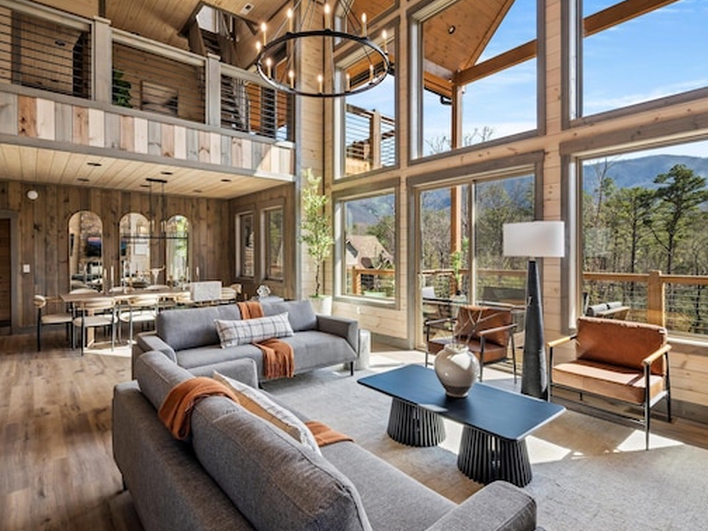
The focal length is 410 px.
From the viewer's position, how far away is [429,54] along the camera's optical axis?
5.71 metres

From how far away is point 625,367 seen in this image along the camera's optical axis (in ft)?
11.1

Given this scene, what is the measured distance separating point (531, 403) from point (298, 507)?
2106 millimetres

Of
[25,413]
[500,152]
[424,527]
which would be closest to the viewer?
[424,527]

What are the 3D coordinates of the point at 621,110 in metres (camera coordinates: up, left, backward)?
(1.38, -2.37, -3.66)

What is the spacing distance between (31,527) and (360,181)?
5.33m

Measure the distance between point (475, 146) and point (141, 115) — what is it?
405 cm

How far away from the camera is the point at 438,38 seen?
566 centimetres

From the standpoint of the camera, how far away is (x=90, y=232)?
23.8 ft

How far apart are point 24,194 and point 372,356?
247 inches

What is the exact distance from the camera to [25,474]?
2.46 m

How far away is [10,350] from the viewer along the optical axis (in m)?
5.42

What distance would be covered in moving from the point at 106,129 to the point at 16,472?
366cm

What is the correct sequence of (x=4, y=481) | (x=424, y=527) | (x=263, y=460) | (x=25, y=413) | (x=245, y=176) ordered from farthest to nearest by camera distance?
1. (x=245, y=176)
2. (x=25, y=413)
3. (x=4, y=481)
4. (x=424, y=527)
5. (x=263, y=460)

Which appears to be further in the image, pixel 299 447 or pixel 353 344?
pixel 353 344

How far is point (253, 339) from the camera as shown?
3.93 m

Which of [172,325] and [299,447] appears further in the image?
[172,325]

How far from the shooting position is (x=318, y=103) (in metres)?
6.91

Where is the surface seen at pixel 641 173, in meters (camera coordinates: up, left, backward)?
(0.84, -2.61, -3.77)

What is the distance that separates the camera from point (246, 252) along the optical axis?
8.50m

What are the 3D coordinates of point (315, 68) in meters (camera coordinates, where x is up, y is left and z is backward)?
(3.36, 0.66, -6.86)

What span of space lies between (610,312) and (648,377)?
1286 millimetres

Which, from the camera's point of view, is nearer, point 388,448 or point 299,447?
point 299,447
